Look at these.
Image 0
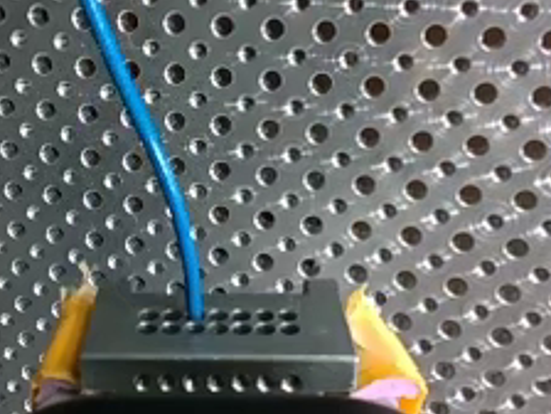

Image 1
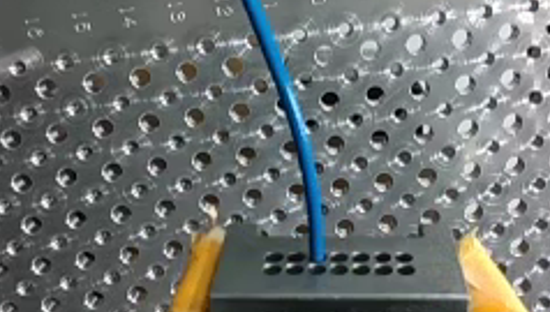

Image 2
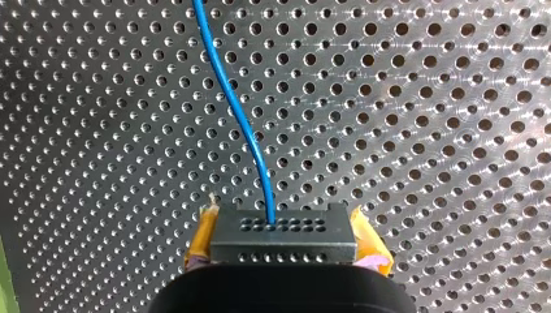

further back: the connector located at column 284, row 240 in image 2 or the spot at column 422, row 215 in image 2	spot at column 422, row 215 in image 2
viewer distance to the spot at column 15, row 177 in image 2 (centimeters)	40
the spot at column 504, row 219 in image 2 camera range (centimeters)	28
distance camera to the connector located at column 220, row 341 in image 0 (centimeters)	11
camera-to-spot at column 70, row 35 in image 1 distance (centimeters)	30
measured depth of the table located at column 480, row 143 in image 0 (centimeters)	29
